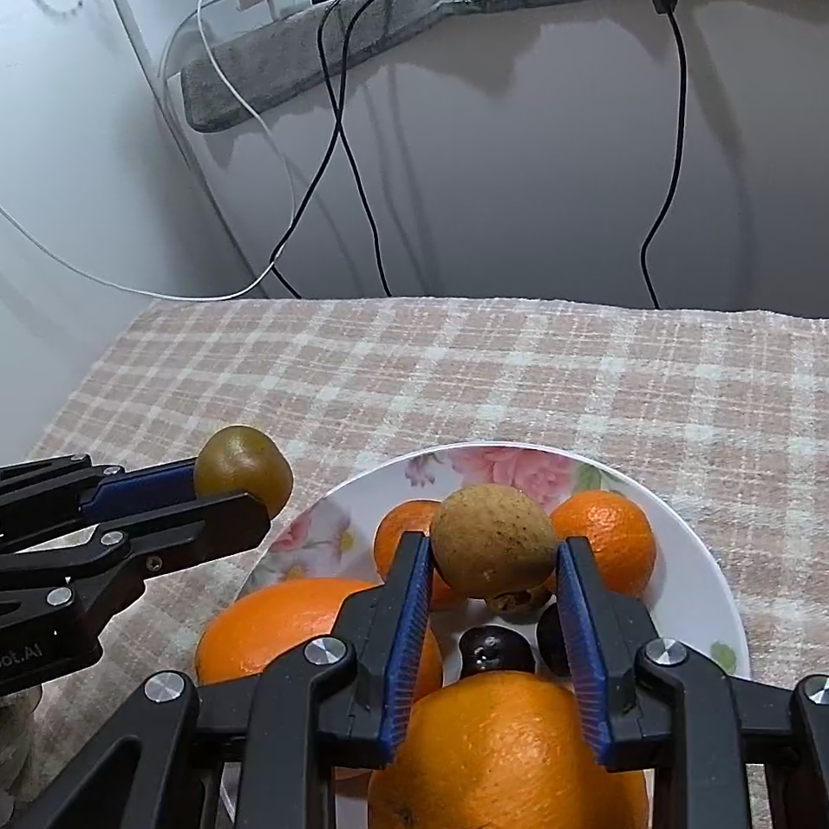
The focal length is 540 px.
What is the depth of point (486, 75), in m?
0.335
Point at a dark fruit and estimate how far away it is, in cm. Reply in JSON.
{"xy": [486, 648], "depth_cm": 15.6}
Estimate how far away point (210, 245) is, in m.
0.535
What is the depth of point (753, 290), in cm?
39.7
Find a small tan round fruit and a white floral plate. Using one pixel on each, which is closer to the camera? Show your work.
Small tan round fruit: pixel (492, 538), depth ~ 11.3 cm
White floral plate: pixel (689, 601), depth ~ 14.9 cm
Compare the depths: 11.3 < 14.9
Closer to the camera: small tan round fruit
